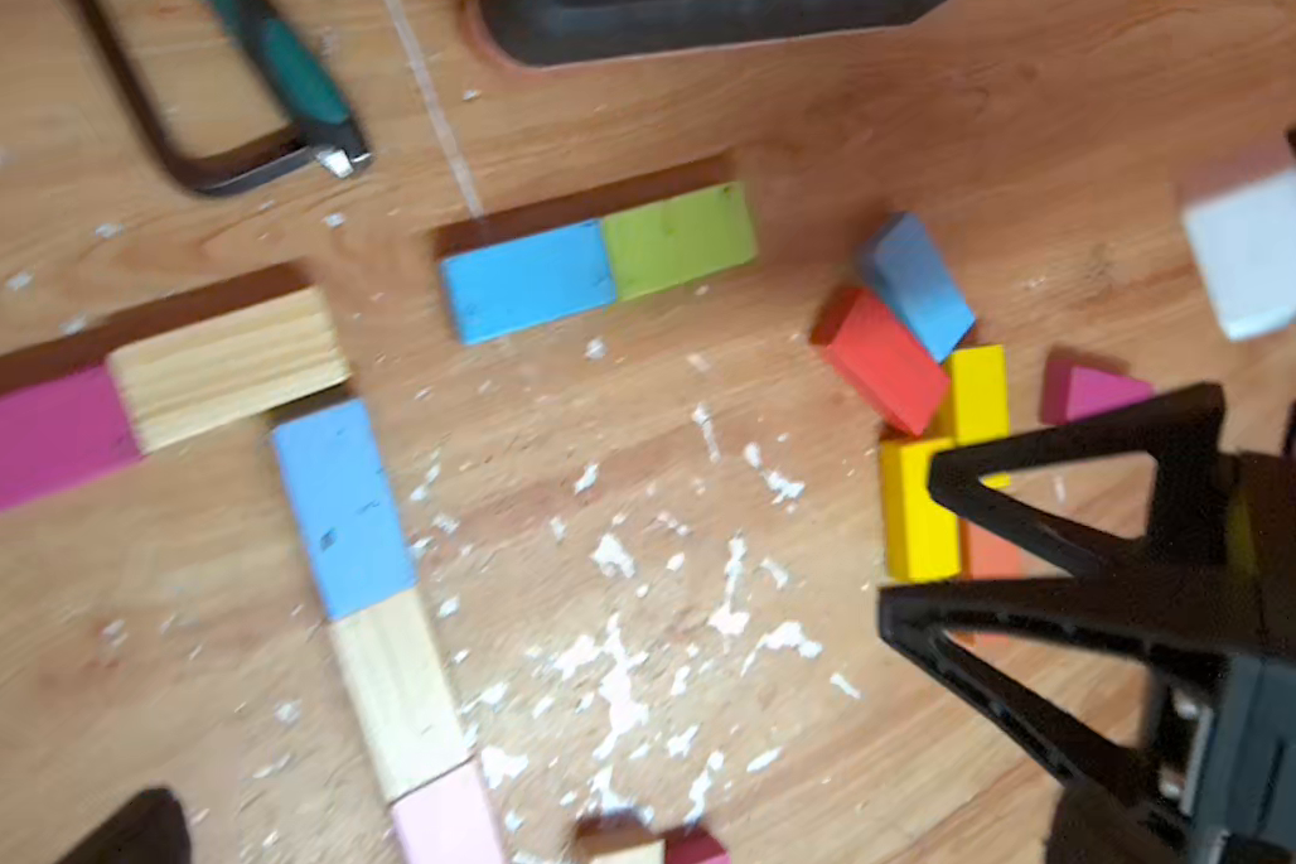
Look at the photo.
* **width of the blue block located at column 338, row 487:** 2.9cm
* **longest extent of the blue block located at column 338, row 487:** 6.0cm
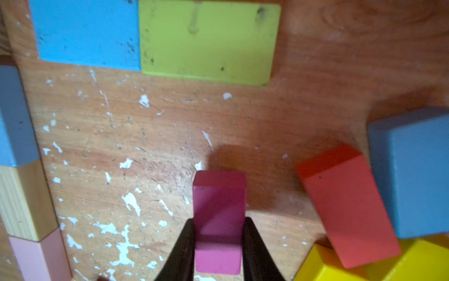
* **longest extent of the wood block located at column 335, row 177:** 6.3cm
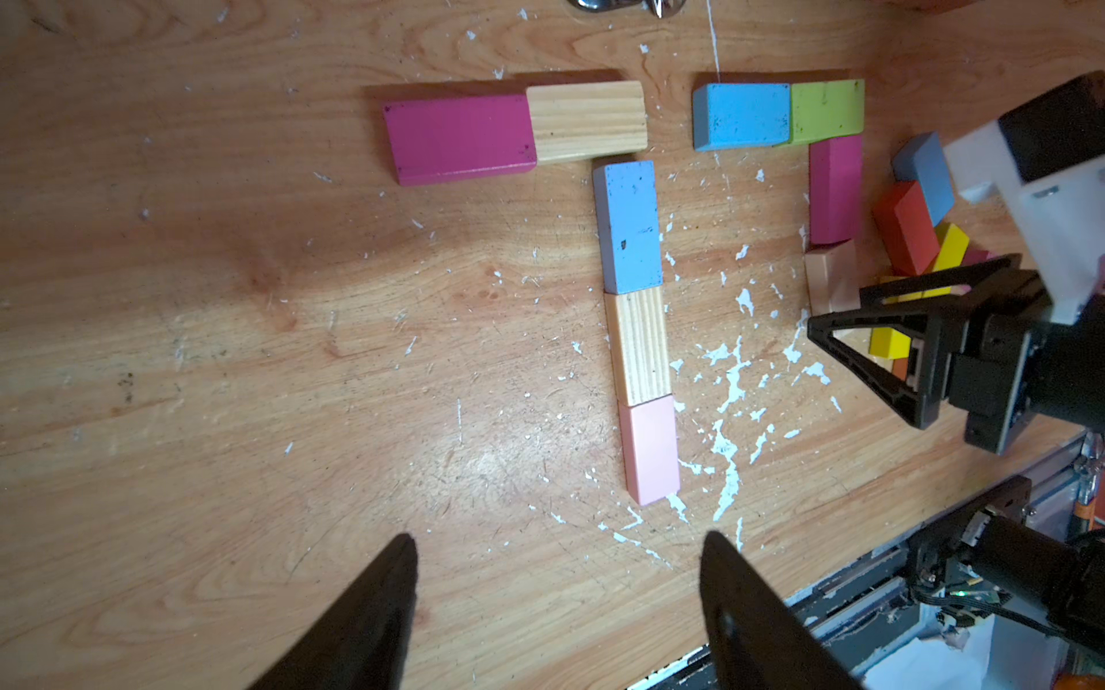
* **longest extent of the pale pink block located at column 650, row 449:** 5.8cm
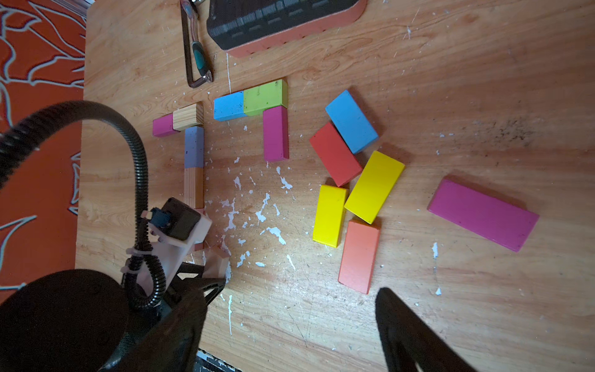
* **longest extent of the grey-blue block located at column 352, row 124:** 5.9cm
